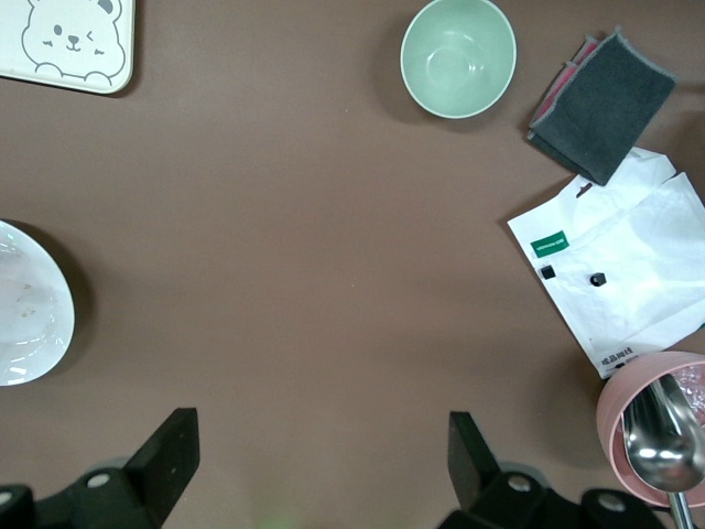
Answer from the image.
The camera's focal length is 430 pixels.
[request] Which lies at the greater depth: the pink cup at (617, 410) or point (205, 435)?
[reply] point (205, 435)
[request] Under 40 cm from the camera, point (537, 378)? Answer yes or no.
[reply] No.
[request] Find the depth of point (581, 285). (in cm) A rough figure will do.
[reply] 55
[request] Judging from the image, how far is point (205, 435) from the pink cup at (617, 410) in cm? A rough figure will do.
[reply] 55
[request] Estimate how far from the lens point (644, 451) is. (in cm) A rough figure will do.
[reply] 55
[request] Estimate depth: point (642, 200). (in cm) A rough figure will do.
[reply] 53
[request] Estimate the distance that separates point (188, 257) and point (581, 285). (in cm) A rough figure will do.
[reply] 51
